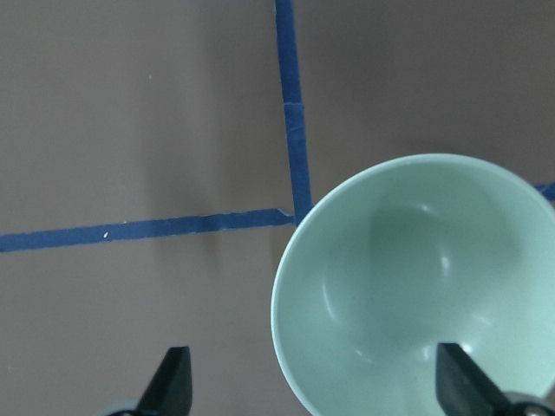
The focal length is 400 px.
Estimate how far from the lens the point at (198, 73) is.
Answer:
0.207 m
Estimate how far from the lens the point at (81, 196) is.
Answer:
0.215 m
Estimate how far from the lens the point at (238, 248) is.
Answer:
0.221 m
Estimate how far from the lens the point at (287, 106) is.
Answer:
0.210 m
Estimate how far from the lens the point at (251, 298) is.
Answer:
0.225 m
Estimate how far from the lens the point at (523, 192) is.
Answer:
0.163 m
